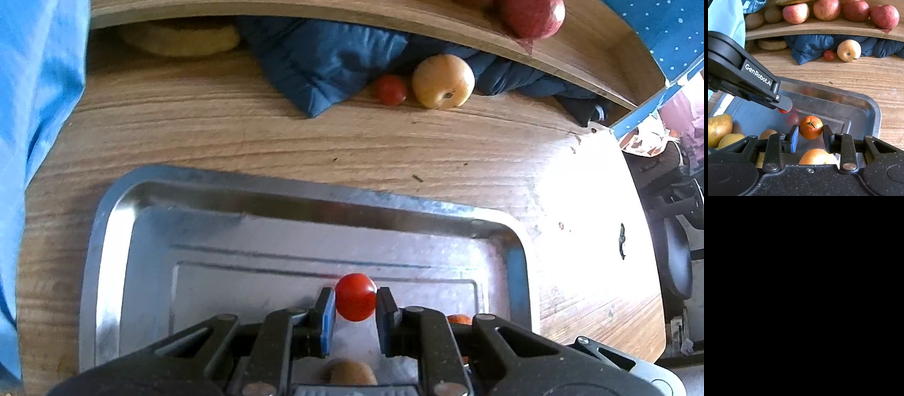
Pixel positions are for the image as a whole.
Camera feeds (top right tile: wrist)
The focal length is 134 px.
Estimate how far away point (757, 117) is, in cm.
22.5
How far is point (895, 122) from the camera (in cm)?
18.3
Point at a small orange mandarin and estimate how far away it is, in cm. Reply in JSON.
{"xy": [811, 129], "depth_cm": 13.7}
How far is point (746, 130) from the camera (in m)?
0.212
